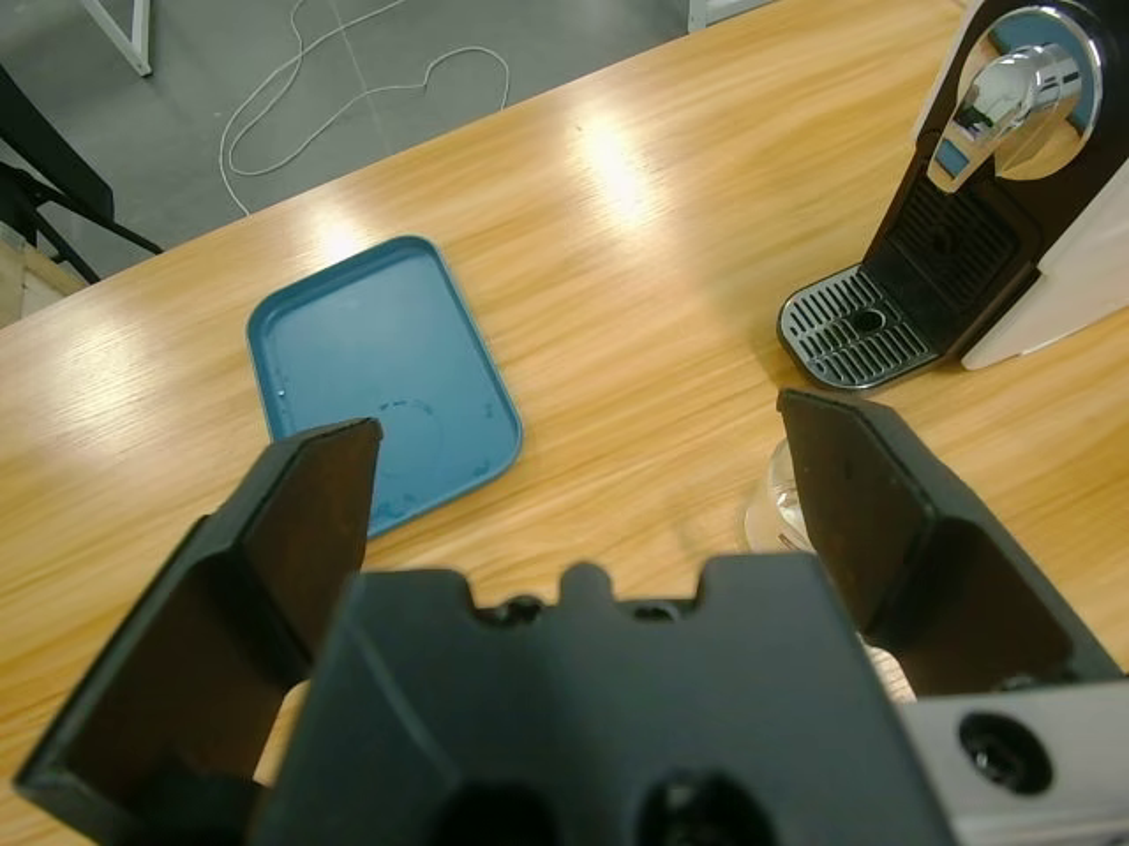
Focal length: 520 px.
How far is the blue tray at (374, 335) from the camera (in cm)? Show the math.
Actual span ≈ 17.0 cm
Edges: (275, 438), (480, 339)
Span in pixels = √((480 − 275)² + (438 − 339)²) = 228 px
Distance = focal length × actual span / span in pixels = 520 × 17.0 / 228 = 38.8 cm
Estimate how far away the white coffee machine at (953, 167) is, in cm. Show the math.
Actual span ≈ 16.5 cm
Edges: (953, 44), (953, 356)
Span in pixels = 356 − 44 = 312 px
Distance = focal length × actual span / span in pixels = 520 × 16.5 / 312 = 27.5 cm
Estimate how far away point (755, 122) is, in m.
0.450
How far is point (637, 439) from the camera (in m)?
0.359
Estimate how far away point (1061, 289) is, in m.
0.267
